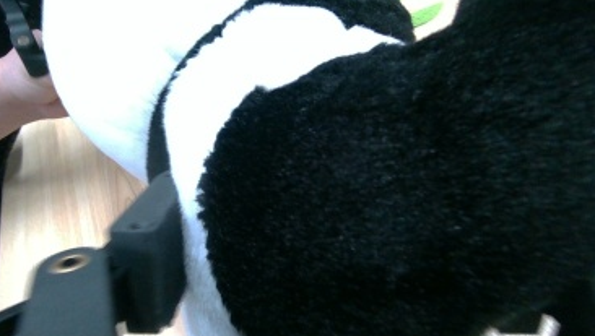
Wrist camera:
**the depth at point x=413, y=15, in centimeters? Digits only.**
36.7

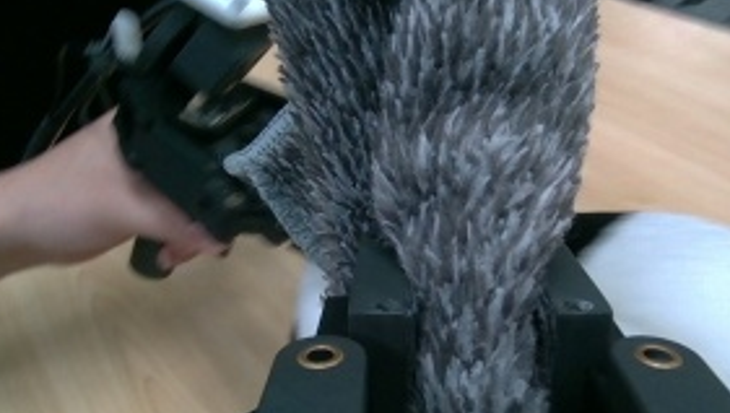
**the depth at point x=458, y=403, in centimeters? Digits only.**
7.1

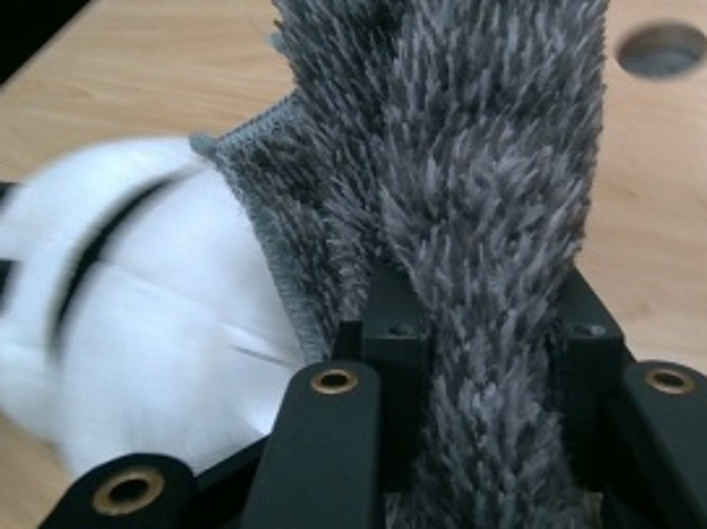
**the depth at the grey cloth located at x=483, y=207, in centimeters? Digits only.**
7.7

